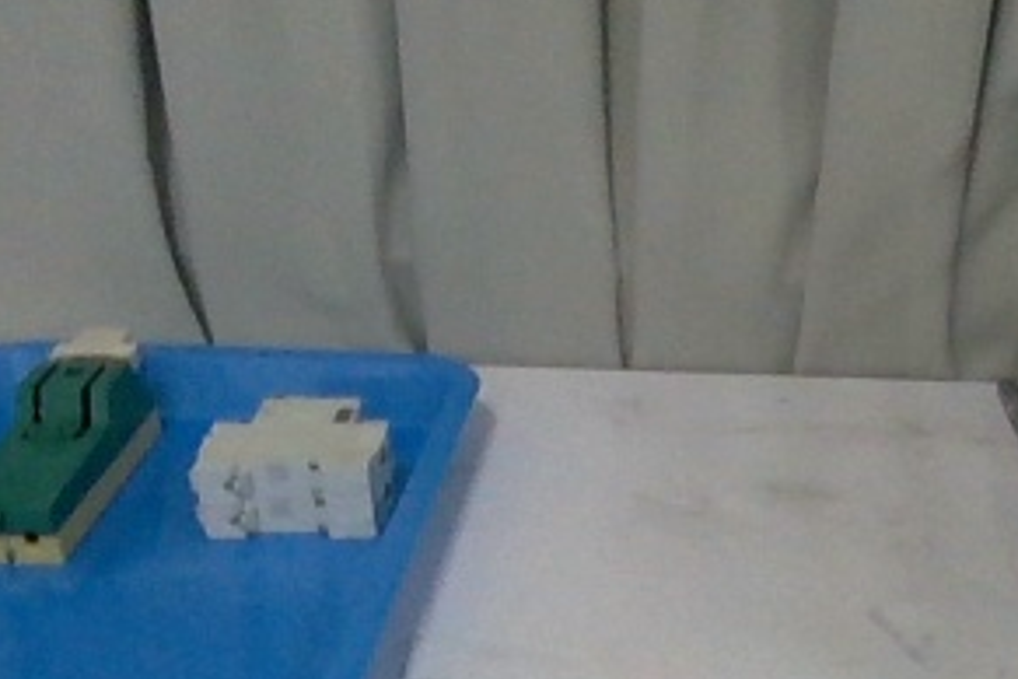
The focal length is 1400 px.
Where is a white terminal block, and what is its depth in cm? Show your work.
Location: (306, 463)
Edge pixels: (194, 467), (390, 467)
Span in the image = 390 - 194 = 196 px
Physical span: about 8.3 cm
Distance = focal length * physical span / span in the image = 1400 * 8.3 / 196 = 59.3 cm
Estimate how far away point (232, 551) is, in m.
0.590
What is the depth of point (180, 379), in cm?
69.3
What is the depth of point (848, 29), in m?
0.624
